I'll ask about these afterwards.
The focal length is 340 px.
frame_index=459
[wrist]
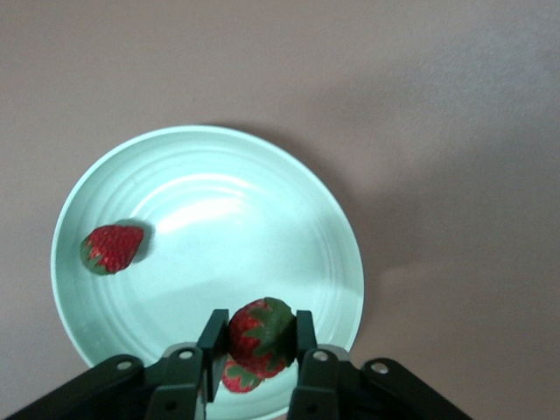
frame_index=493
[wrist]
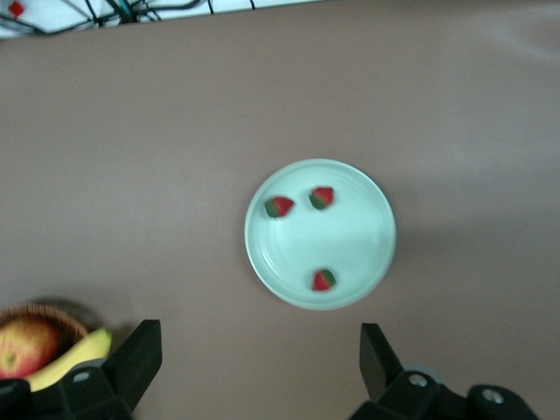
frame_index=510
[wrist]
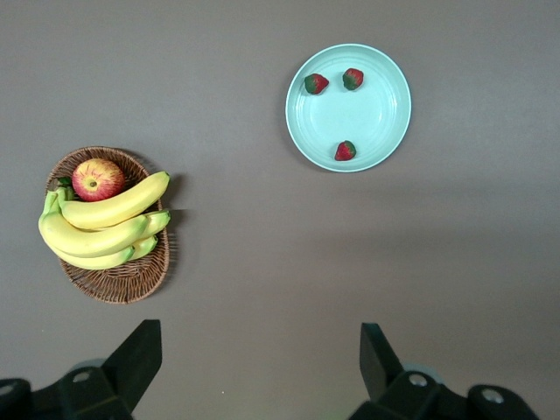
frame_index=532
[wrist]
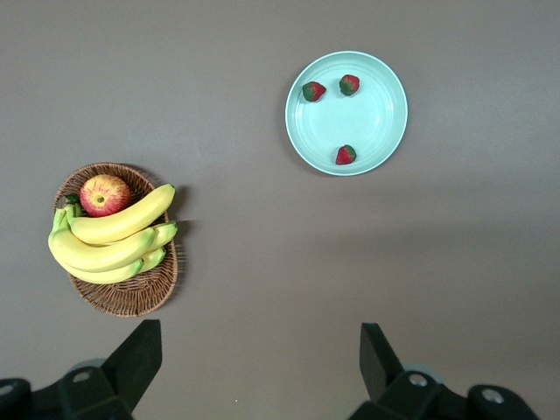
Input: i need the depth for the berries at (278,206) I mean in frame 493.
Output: 445 mm
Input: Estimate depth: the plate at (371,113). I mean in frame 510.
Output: 557 mm
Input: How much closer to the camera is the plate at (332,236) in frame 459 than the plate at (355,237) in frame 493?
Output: 268 mm
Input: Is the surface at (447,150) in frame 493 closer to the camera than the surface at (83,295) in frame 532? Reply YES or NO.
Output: YES
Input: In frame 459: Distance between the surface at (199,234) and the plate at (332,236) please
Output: 89 mm
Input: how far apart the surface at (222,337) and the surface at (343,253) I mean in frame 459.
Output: 90 mm
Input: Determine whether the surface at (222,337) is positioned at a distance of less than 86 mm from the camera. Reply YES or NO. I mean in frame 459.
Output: NO
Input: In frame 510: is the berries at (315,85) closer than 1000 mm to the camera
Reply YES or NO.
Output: YES
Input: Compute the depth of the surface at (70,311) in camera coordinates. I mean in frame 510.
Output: 646 mm
